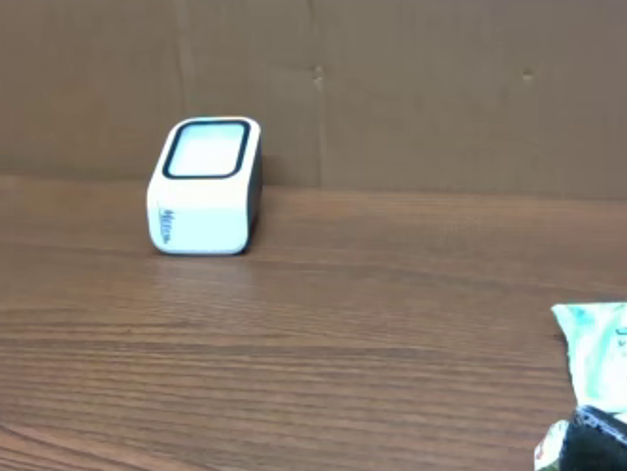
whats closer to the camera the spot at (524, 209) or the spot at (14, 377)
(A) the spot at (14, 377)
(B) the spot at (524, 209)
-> A
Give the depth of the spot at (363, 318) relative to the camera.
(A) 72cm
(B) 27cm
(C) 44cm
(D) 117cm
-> C
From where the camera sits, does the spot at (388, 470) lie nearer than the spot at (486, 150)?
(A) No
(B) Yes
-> B
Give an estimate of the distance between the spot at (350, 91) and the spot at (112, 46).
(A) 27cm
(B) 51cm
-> A
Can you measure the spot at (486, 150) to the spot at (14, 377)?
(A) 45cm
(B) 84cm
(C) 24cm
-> A
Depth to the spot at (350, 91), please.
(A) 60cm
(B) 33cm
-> A
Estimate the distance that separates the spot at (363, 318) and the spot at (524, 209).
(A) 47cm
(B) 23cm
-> B
